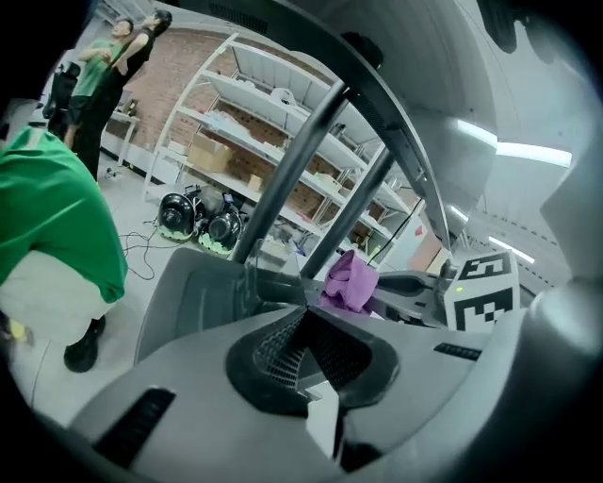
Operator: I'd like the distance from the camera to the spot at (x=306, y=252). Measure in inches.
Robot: Looks like 82.8 in.
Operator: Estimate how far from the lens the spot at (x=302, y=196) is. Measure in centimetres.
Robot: Estimated at 193.0 cm.
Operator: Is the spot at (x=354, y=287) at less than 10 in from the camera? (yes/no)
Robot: Yes
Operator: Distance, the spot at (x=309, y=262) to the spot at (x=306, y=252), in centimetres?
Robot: That's roughly 170.0 cm.
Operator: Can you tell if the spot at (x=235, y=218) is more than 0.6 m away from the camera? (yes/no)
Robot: Yes
